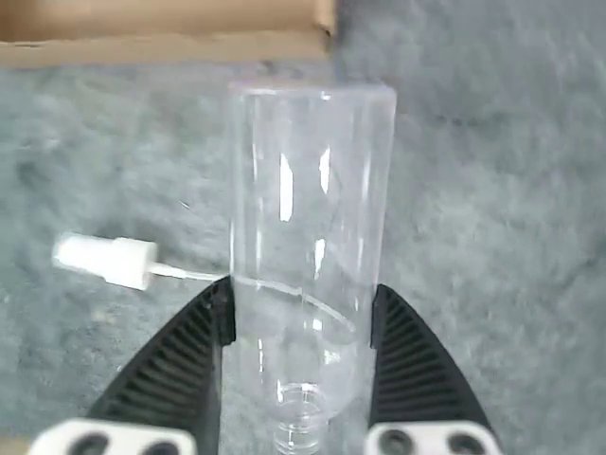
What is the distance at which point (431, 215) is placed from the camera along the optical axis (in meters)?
0.211

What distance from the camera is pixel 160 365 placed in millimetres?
94

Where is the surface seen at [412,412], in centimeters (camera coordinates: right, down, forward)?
(2.0, 3.6, 8.4)

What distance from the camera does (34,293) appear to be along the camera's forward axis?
0.222m

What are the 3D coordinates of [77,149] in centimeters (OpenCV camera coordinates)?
(-11.4, -3.8, 20.8)

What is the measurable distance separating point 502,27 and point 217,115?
0.137 m

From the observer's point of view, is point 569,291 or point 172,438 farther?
point 569,291

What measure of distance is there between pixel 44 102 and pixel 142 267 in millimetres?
92

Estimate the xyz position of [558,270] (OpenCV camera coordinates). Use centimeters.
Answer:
(12.2, 2.1, 21.2)

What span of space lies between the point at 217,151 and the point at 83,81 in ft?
0.233

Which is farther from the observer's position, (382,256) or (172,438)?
(382,256)

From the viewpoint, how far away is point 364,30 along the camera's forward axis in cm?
19.7

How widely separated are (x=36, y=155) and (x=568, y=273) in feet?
0.880

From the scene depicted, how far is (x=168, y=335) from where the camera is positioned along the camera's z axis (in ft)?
0.340

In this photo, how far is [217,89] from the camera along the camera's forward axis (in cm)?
20.5

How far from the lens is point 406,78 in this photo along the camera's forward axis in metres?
0.200

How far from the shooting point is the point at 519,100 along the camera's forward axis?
199 millimetres

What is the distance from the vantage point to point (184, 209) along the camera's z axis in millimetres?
214

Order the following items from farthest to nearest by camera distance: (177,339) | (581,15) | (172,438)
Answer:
(581,15), (177,339), (172,438)

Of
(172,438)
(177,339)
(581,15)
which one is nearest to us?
(172,438)

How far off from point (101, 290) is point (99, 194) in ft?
0.163

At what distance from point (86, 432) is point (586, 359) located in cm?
23.3

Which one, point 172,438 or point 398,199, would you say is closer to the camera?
point 172,438
